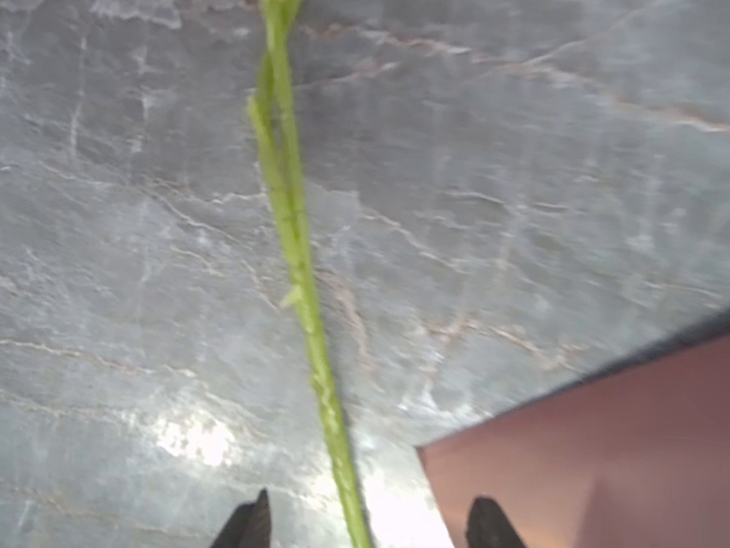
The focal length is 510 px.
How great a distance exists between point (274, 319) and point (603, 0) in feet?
0.37

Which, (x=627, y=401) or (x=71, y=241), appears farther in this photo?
(x=627, y=401)

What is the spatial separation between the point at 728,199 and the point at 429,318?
0.09 meters

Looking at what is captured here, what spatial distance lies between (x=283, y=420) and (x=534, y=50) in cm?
11.5

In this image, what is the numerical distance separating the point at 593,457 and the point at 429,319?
0.07m

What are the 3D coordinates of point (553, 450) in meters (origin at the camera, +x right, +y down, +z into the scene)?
(0.056, 0.049, 0.157)

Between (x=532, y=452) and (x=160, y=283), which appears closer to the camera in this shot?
(x=160, y=283)

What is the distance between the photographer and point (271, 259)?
0.442ft

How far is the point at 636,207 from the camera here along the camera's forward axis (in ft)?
0.45

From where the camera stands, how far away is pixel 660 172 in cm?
13.6

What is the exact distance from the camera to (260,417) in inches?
5.79

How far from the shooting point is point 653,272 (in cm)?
14.3

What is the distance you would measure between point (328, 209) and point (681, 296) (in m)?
0.10

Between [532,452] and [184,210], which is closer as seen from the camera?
[184,210]

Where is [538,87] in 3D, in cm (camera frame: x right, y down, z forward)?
(4.4, -4.4, 12.7)

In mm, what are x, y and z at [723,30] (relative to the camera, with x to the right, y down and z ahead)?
(90, -58, 126)

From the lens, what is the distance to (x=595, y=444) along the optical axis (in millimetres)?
157

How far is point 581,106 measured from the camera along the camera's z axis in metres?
0.13

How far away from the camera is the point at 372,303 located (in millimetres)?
140

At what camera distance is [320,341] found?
0.14 m

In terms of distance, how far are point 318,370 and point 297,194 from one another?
4.7cm
